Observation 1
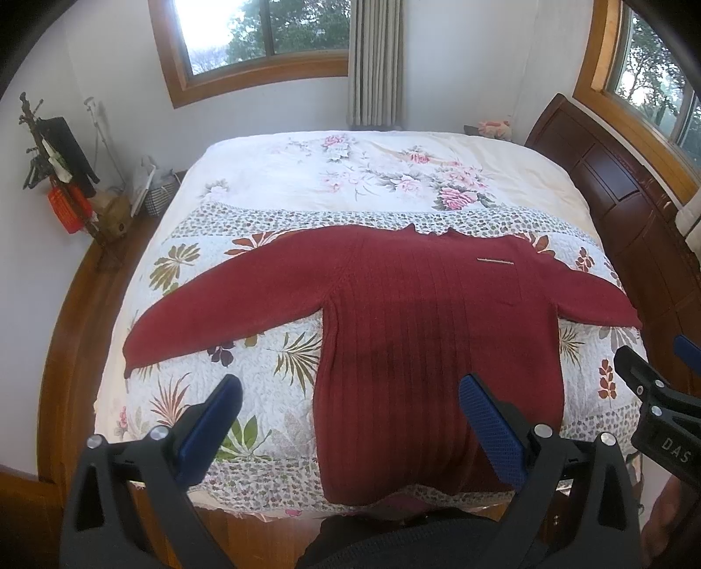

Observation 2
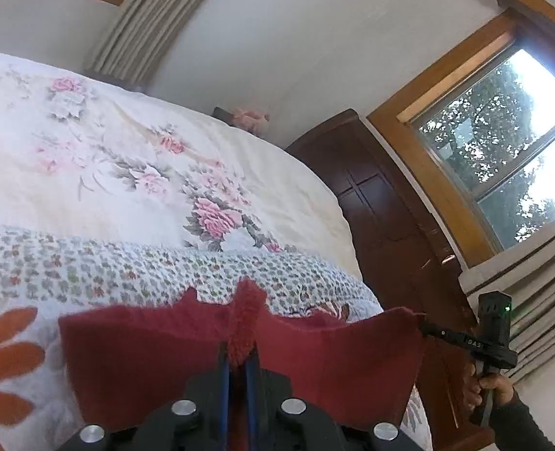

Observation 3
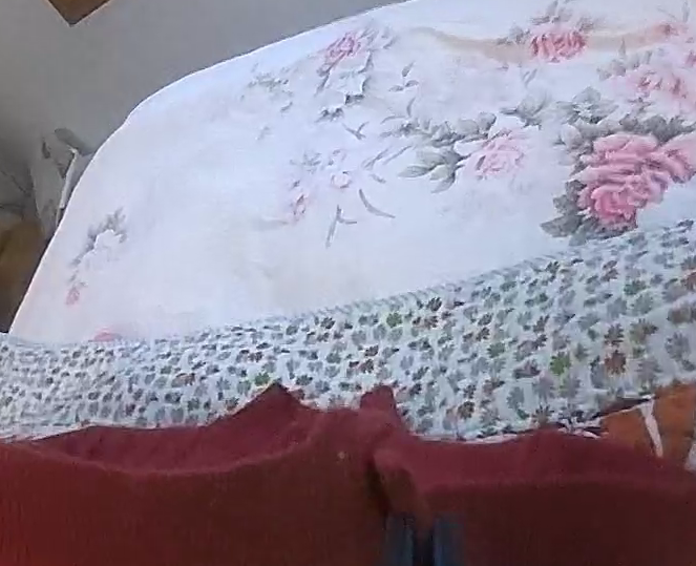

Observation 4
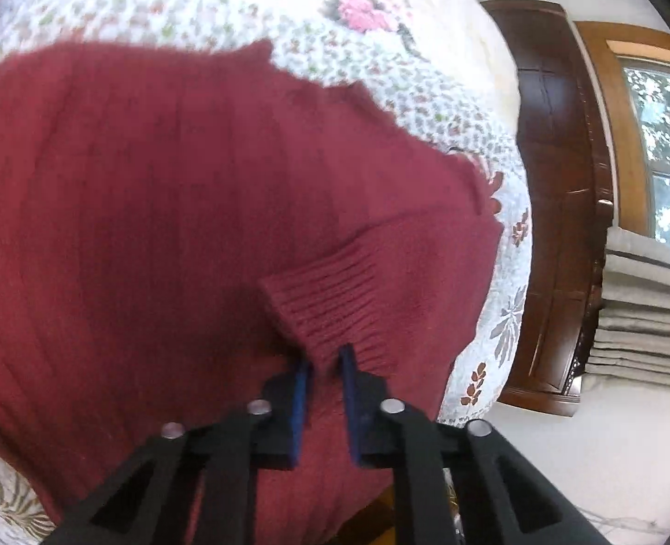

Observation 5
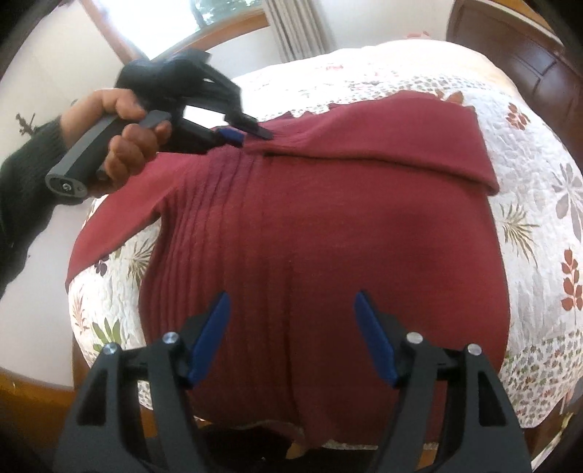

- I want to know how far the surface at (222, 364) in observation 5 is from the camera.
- around 21.1 cm
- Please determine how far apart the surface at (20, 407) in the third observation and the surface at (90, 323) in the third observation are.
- around 43.3 cm
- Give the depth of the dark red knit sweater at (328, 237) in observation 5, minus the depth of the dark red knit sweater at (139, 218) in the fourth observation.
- 12.3 cm
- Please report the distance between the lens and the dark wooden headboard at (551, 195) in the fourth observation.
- around 82.7 cm
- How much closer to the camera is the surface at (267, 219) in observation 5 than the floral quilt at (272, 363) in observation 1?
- 19.4 cm
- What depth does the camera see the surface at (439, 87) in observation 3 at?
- around 90.9 cm
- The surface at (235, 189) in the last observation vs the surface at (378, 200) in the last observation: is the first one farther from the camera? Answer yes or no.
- yes
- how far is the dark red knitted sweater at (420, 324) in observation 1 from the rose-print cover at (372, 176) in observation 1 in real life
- around 82.6 cm
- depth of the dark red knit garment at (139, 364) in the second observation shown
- around 21.7 cm
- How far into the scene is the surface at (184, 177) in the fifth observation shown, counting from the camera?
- around 34.0 cm
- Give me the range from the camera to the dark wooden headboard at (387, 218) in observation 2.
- around 138.5 cm
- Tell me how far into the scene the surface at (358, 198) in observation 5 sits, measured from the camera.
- around 22.5 cm
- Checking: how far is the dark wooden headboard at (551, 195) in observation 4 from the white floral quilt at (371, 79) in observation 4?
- around 96.0 cm
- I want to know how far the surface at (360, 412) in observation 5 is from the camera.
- around 17.8 cm
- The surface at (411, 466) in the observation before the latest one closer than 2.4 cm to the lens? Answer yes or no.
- no
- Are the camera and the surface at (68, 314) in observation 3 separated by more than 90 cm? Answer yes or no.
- yes
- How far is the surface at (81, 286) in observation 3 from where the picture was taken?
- around 119.8 cm
